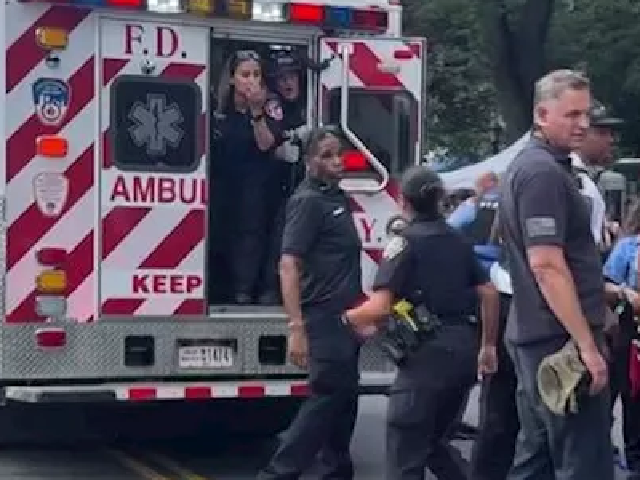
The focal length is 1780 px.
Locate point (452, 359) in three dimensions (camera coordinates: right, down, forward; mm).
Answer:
(559, 505, 7518)

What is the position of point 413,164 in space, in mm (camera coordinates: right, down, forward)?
(551, -444, 10502)

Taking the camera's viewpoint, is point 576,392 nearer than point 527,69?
Yes

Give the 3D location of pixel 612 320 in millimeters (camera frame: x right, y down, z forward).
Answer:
(1326, 367, 8057)

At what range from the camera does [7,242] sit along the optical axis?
943 centimetres

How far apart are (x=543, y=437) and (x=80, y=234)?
3668mm

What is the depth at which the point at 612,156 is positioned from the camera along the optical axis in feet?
25.8

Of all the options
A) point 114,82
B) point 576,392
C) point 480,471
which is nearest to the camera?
point 576,392

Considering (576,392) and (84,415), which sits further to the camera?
(84,415)

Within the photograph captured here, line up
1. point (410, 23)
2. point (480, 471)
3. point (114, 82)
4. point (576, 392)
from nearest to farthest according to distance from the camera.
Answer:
point (576, 392)
point (480, 471)
point (114, 82)
point (410, 23)

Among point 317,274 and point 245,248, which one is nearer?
point 317,274

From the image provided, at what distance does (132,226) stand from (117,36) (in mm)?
1027

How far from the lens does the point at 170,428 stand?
11301mm

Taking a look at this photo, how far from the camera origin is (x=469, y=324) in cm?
763

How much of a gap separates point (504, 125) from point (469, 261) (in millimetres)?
25483

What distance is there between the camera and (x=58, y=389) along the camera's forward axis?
947cm

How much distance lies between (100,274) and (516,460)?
3434mm

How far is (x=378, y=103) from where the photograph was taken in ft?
34.4

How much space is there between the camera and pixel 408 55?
1056 centimetres

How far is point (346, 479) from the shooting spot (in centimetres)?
891

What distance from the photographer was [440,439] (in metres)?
8.23

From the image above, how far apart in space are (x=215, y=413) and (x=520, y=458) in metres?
4.50

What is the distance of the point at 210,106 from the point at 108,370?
1596mm
